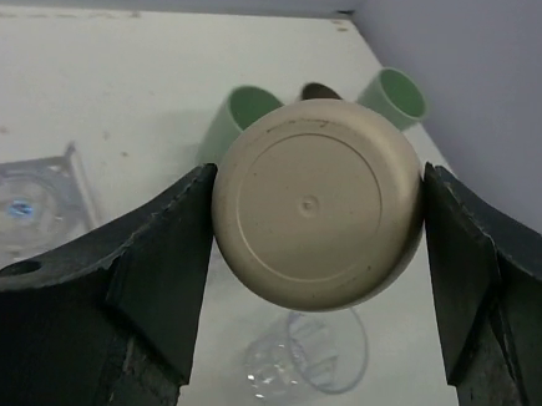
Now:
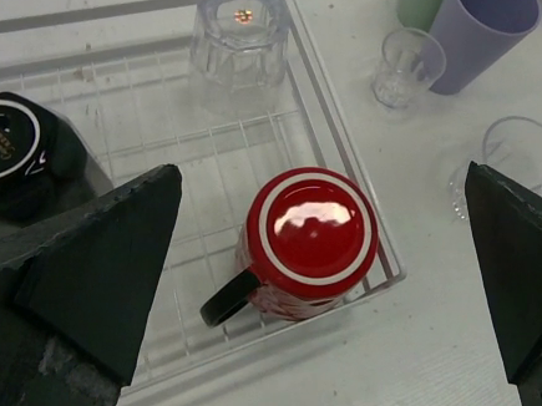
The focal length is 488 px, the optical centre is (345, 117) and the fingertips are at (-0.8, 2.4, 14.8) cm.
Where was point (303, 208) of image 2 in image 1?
out of view
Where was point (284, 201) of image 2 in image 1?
out of view
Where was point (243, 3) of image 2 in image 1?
[20, 189]
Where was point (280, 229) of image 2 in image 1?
out of view
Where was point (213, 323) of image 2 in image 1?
out of view
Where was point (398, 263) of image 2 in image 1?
out of view
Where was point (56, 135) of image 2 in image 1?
out of view
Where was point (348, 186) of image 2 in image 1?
out of view
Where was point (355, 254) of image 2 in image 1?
out of view
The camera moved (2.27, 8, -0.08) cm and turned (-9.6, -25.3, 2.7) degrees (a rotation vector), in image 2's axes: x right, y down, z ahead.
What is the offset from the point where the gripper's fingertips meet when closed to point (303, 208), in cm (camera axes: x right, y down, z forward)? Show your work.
Match in image 1: out of view, so can't triangulate
Estimated depth: about 29.6 cm
Right of the camera = (x - centre x) * depth / focal length = (303 - 345) * 29.6 / 488 = -2.5 cm
Down from the camera = (y - centre y) * depth / focal length = (208 - 117) * 29.6 / 488 = 5.5 cm
From the fingertips = (right, down, depth) - fingertips = (-2.5, 5.5, 29.6) - (-0.8, 2.4, 14.8) = (-1.7, 3.1, 14.8) cm
Between the fingers? no
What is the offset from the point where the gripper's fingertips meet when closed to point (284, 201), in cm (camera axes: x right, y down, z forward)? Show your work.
Match in image 1: out of view, so can't triangulate
Estimated depth: about 29.5 cm
Right of the camera = (x - centre x) * depth / focal length = (284 - 345) * 29.5 / 488 = -3.7 cm
Down from the camera = (y - centre y) * depth / focal length = (201 - 117) * 29.5 / 488 = 5.1 cm
From the fingertips = (right, down, depth) - fingertips = (-3.7, 5.1, 29.5) - (-0.8, 2.4, 14.8) = (-2.9, 2.7, 14.7) cm
Between the fingers? no
